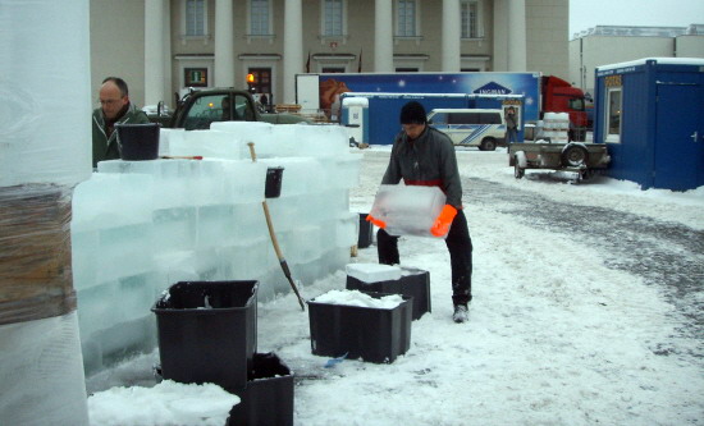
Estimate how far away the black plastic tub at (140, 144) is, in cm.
560.2
